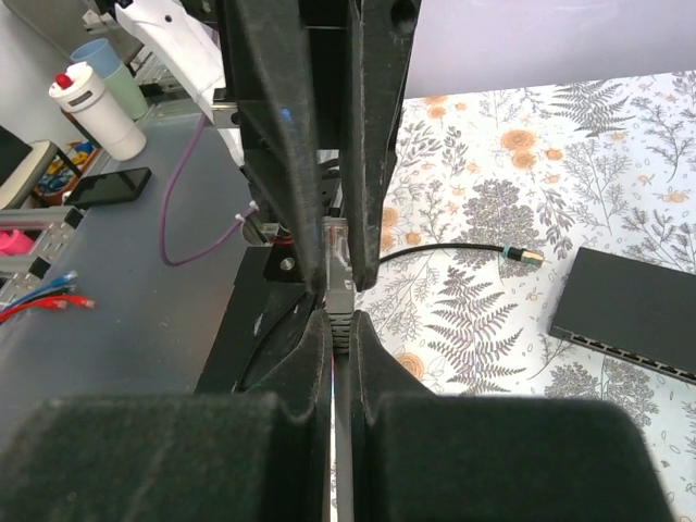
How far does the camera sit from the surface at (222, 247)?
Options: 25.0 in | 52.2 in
25.0 in
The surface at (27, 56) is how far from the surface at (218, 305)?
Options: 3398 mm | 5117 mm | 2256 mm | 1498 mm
2256 mm
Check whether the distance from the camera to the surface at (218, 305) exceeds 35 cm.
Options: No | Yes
Yes
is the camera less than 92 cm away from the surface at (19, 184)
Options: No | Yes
No
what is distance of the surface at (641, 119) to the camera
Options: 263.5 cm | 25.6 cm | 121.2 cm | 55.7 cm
55.7 cm
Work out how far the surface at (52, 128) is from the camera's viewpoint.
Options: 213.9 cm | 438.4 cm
213.9 cm
